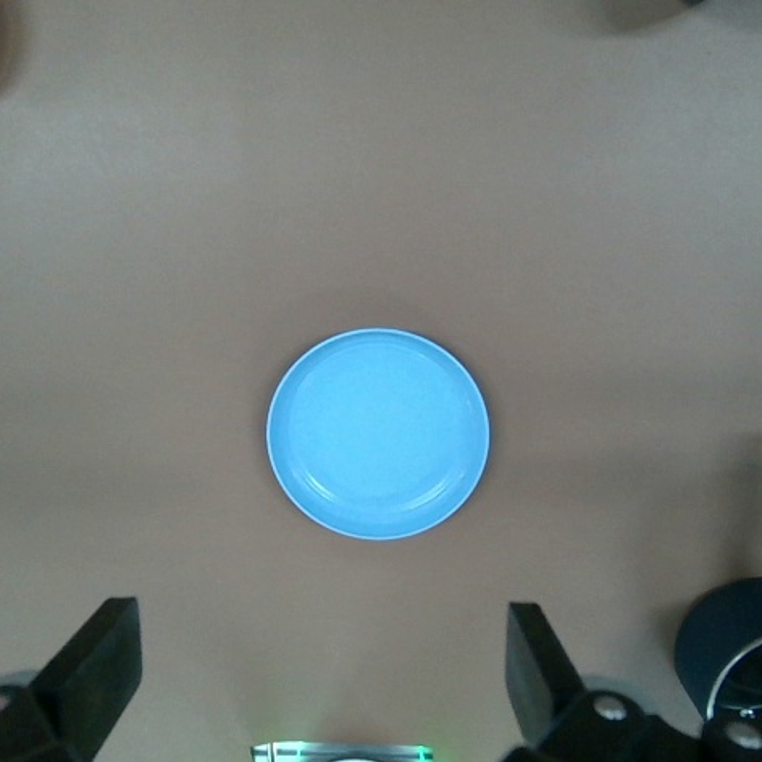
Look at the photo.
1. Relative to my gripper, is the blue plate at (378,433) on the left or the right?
Right
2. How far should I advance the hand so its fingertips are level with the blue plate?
416 mm
